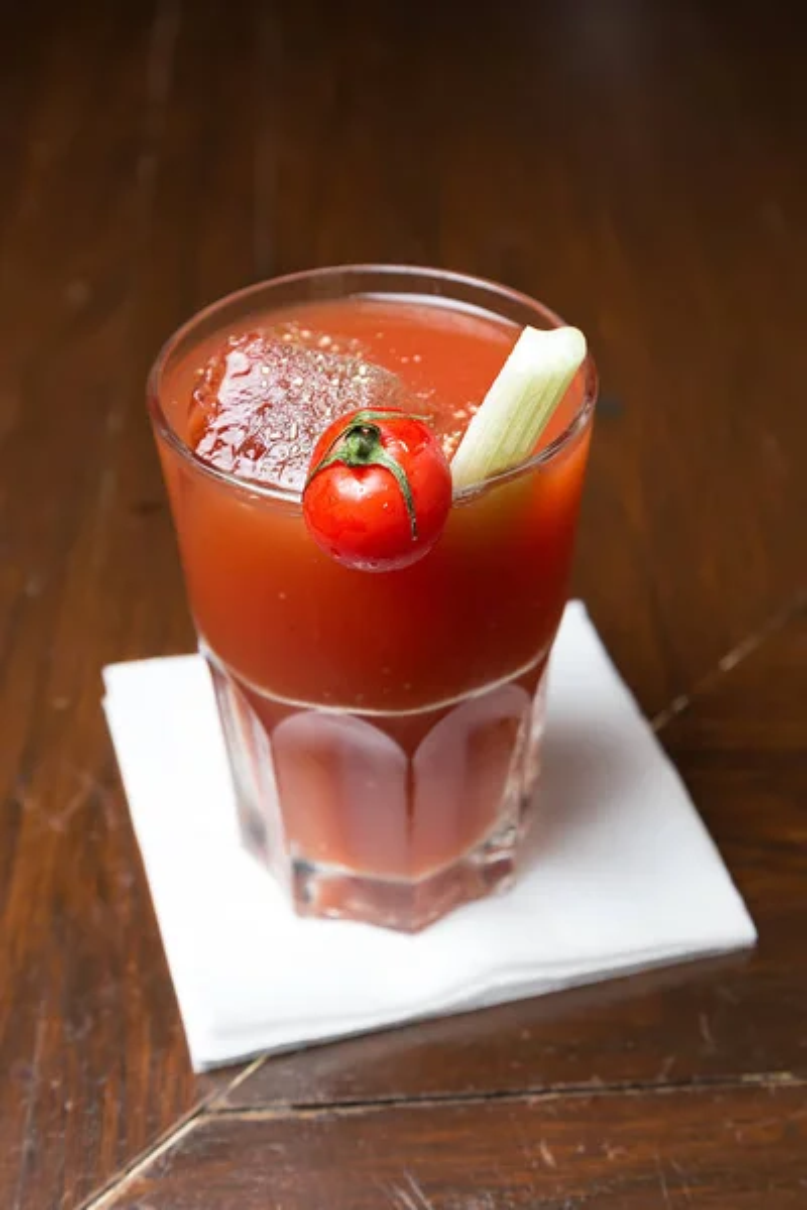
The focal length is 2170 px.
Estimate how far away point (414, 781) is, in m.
0.483
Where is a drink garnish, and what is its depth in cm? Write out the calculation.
Pixel: (519, 404)
Edge pixels: (456, 489), (571, 327)
Span in pixels = √((571 - 456)² + (489 - 327)²) = 199 px
Actual span ≈ 3.7 cm
Distance from the camera = focal length × actual span / span in pixels = 2170 × 3.7 / 199 = 40.3 cm
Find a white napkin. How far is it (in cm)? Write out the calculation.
Pixel: (469, 958)
Edge pixels: (154, 880), (723, 868)
Span in pixels = √((723 - 154)² + (880 - 868)²) = 569 px
Actual span ≈ 12.7 cm
Distance from the camera = focal length × actual span / span in pixels = 2170 × 12.7 / 569 = 48.4 cm
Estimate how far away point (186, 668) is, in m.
0.537
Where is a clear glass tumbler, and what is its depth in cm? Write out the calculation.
Pixel: (374, 654)
Edge pixels: (331, 273), (410, 926)
Span in pixels = √((410 - 331)² + (926 - 273)²) = 658 px
Actual span ≈ 14.1 cm
Distance from the camera = focal length × actual span / span in pixels = 2170 × 14.1 / 658 = 46.5 cm
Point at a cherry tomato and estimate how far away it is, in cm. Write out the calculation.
Pixel: (378, 491)
Edge pixels: (368, 569), (386, 412)
Span in pixels = √((386 - 368)² + (569 - 412)²) = 158 px
Actual span ≈ 2.8 cm
Distance from the camera = focal length × actual span / span in pixels = 2170 × 2.8 / 158 = 38.5 cm
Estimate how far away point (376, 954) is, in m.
0.475
